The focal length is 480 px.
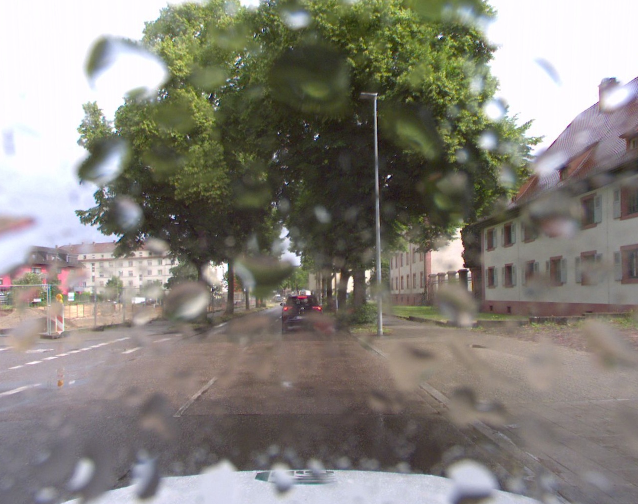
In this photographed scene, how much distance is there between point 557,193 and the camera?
28.8 m

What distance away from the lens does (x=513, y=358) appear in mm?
9791

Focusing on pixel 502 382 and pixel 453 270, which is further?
pixel 453 270

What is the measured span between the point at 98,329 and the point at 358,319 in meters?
11.5

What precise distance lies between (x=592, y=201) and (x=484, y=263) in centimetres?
1429

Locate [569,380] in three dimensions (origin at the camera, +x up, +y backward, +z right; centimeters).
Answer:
(-194, -742, 375)

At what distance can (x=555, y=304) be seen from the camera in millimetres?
29207

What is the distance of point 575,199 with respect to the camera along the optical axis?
27.7 meters

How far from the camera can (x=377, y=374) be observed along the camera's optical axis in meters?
8.47

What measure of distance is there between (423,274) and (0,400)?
56620 millimetres

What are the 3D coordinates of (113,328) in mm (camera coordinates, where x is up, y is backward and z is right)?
(-3573, -21826, -9739)

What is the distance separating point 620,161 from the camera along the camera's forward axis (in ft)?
77.6

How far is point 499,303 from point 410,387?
3211 cm

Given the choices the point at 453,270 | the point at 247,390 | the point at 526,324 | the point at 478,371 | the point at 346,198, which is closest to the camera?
the point at 247,390

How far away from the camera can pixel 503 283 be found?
3669cm

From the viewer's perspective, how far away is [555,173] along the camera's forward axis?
1287 inches

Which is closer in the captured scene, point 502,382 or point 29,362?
point 502,382

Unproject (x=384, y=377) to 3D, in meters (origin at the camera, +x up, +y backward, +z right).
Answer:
(-2.17, -8.28, 1.11)

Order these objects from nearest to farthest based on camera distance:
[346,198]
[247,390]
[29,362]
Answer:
[247,390] → [29,362] → [346,198]

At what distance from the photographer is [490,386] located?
7250mm

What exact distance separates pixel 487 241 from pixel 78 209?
30.2 m

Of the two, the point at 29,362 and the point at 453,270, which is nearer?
the point at 29,362

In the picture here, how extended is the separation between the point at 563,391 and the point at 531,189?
30.8 metres
